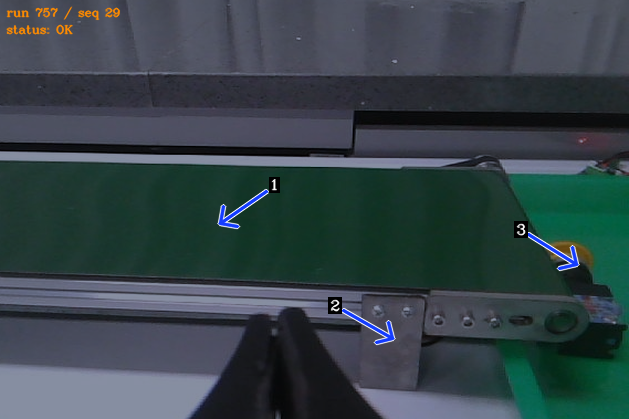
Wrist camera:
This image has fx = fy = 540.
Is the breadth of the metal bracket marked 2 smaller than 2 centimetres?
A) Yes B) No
B
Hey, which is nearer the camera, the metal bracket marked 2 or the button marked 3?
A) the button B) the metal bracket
B
